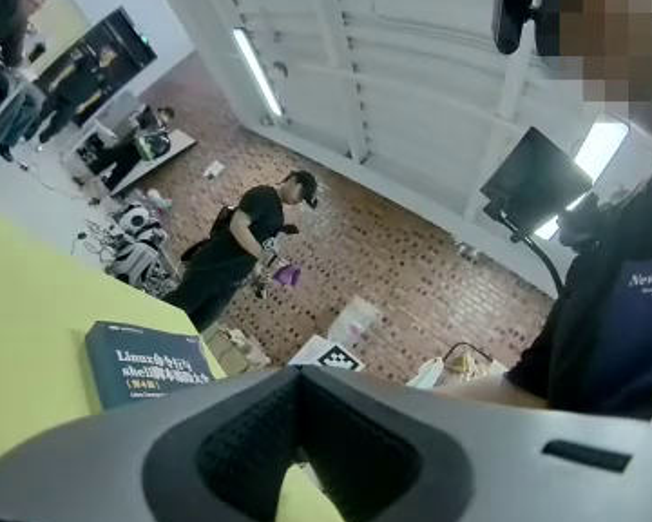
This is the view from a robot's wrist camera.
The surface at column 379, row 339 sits 252 cm from the camera.
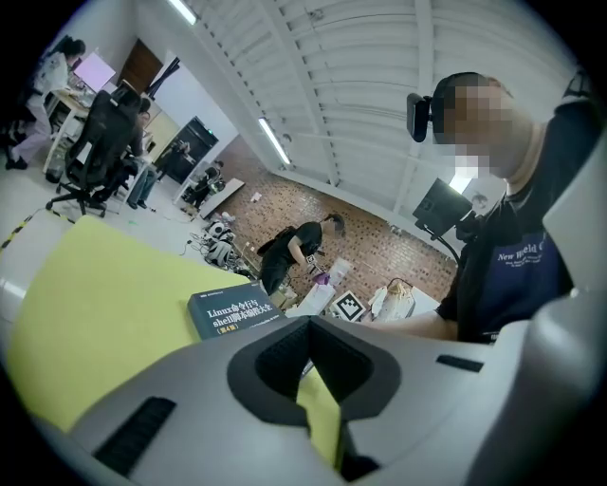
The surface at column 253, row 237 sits 347 cm from the camera.
